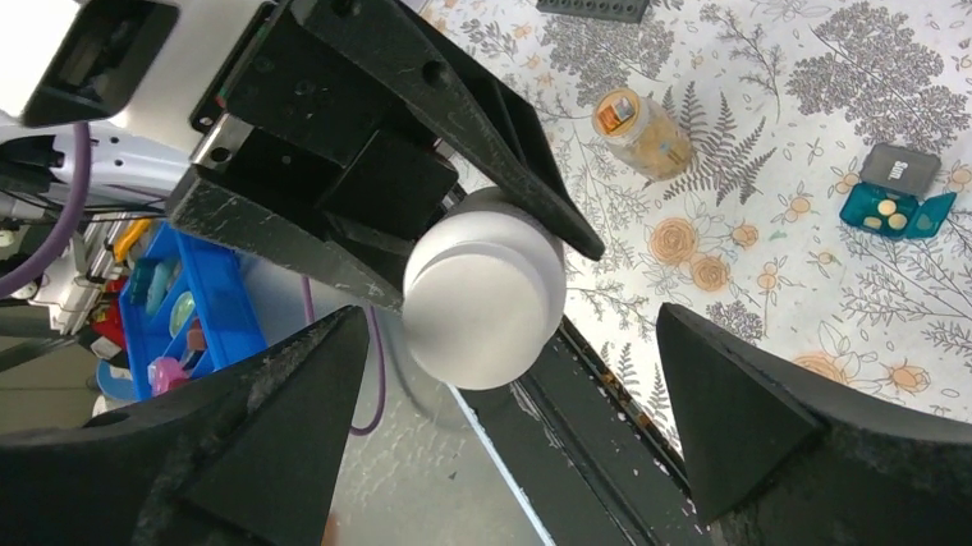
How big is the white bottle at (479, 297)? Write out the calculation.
Real size ~ 5.3 cm
Opposite edges: (422, 367), (539, 225)
Apparent size = sqrt((539 - 422)**2 + (367 - 225)**2) = 184 px
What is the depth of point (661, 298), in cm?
45.4
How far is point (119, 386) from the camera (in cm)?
185.6
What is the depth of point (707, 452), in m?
0.11
